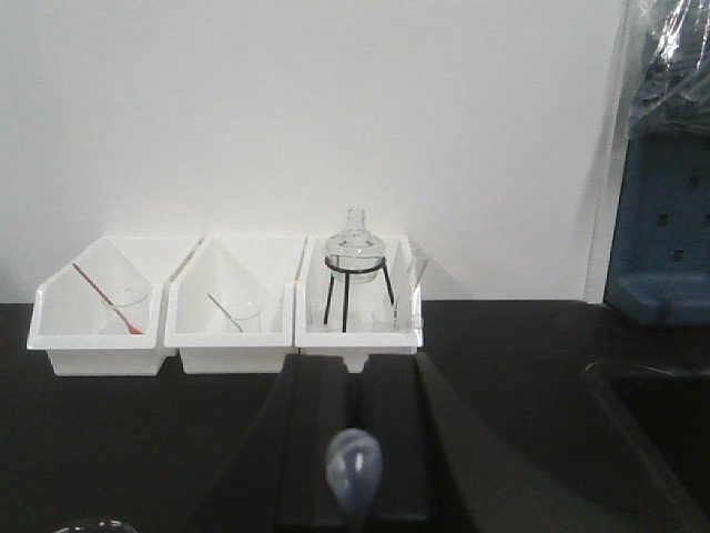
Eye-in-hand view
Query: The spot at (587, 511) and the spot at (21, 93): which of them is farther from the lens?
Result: The spot at (21, 93).
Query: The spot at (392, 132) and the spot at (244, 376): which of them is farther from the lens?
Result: The spot at (392, 132).
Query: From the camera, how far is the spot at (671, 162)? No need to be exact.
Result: 782 millimetres.
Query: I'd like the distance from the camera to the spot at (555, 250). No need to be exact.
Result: 859 millimetres.
